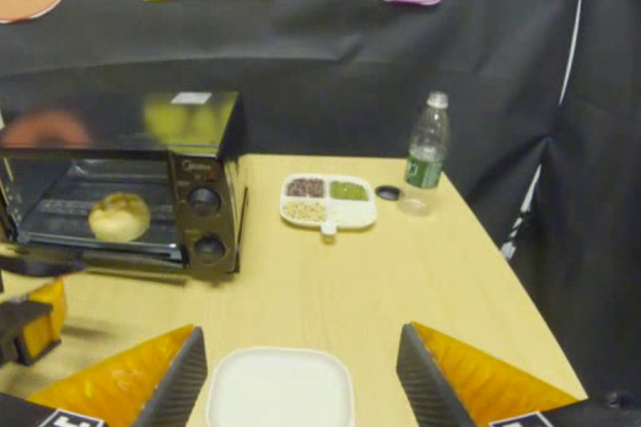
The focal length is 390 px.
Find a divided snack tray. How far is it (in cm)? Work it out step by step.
Position in the image: (324, 201)
Endpoints: (279, 201), (374, 207)
Span in pixels = √((374 - 279)² + (207 - 201)²) = 95 px
True span ≈ 15.6 cm
Distance = focal length · true span / span in pixels = 390 · 15.6 / 95 = 64.0 cm
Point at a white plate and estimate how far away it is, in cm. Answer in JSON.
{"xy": [280, 398], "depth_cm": 33.4}
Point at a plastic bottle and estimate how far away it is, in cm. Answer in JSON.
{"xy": [427, 140], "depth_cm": 59.0}
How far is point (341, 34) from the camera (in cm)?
87.7
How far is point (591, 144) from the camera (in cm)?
78.6
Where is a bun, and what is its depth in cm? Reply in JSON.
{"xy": [122, 217], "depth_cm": 50.4}
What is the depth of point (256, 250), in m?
0.553
